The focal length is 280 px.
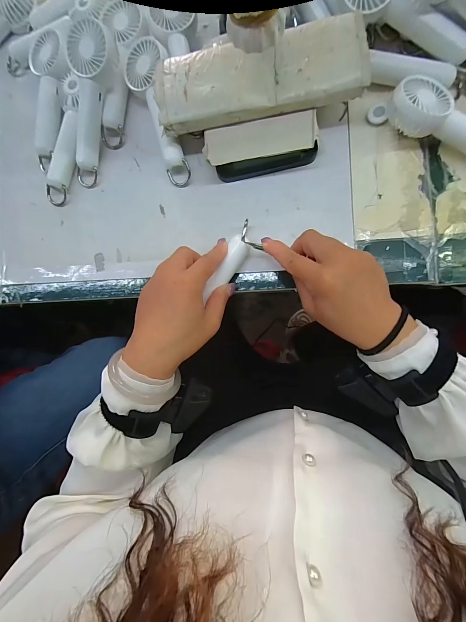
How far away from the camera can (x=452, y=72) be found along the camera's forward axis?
0.283m

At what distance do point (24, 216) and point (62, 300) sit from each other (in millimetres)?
126

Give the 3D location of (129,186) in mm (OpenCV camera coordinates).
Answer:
(-132, -158, 357)

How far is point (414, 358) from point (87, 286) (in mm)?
371

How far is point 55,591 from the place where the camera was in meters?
0.161

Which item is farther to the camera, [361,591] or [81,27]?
[81,27]

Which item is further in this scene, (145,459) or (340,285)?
(145,459)

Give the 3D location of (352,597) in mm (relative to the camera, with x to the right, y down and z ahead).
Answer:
(68, 163, 159)

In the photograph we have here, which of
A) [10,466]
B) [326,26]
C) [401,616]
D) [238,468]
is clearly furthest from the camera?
[10,466]

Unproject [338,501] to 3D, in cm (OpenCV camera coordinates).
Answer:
(7.7, 13.9, 20.3)

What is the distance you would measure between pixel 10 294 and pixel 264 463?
1.255 ft

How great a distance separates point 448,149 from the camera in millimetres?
299

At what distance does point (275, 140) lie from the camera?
299 mm

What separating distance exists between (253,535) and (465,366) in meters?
0.228

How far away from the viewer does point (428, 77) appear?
0.284m

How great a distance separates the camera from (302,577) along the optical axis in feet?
0.526

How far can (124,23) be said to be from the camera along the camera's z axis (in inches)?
13.25

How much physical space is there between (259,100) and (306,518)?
0.369 meters

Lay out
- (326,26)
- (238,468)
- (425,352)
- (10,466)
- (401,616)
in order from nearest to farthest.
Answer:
1. (401,616)
2. (238,468)
3. (425,352)
4. (326,26)
5. (10,466)

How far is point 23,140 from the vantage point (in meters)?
0.391

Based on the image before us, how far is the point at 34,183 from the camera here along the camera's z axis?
1.245ft

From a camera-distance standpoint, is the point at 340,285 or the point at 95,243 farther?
the point at 95,243

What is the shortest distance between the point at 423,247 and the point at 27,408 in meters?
0.712
